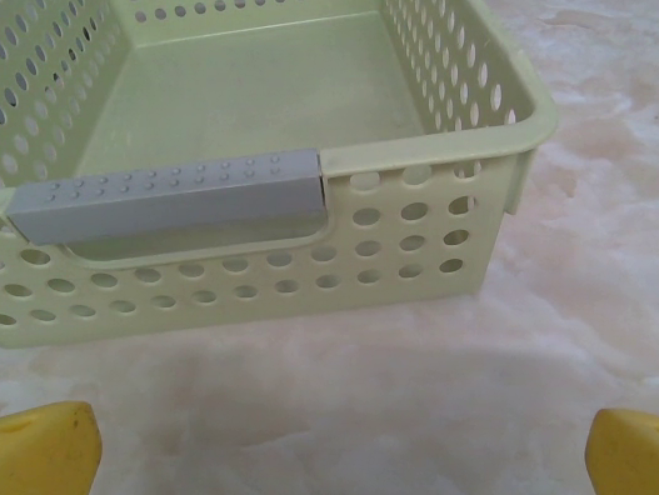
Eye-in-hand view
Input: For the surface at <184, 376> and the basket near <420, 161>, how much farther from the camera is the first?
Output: 0.058 metres
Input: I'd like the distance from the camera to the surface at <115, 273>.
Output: 0.159 metres
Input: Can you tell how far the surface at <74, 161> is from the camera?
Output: 0.268 metres
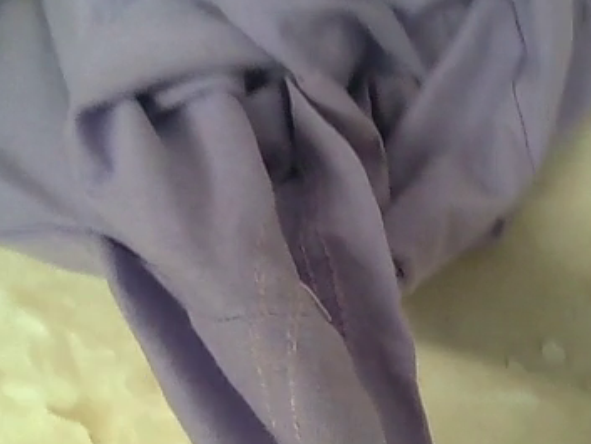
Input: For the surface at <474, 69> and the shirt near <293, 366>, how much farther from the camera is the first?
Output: 0.066 metres
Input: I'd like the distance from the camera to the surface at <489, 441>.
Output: 0.182 metres
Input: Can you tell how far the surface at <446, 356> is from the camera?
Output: 0.195 metres
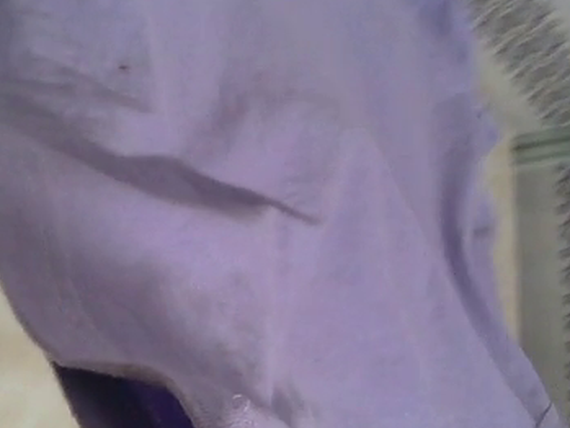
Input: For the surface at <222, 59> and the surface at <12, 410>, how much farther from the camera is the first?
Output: 0.063 metres
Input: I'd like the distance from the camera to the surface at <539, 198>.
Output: 0.911 metres
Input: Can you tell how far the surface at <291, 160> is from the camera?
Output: 0.334 metres
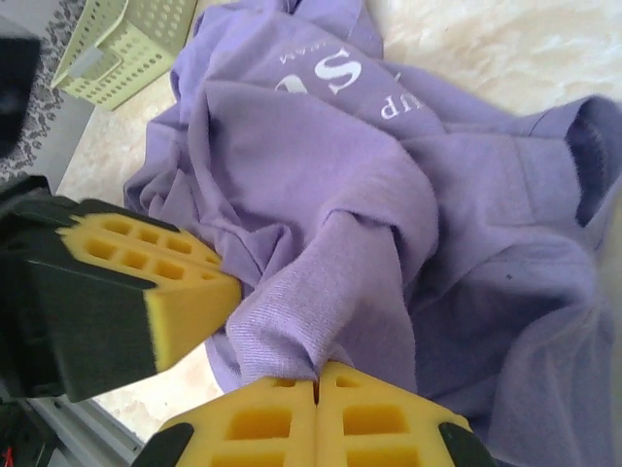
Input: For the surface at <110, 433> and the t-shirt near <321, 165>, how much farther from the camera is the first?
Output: 0.129 metres
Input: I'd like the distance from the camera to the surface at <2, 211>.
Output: 0.127 metres
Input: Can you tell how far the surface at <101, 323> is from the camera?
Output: 0.123 metres
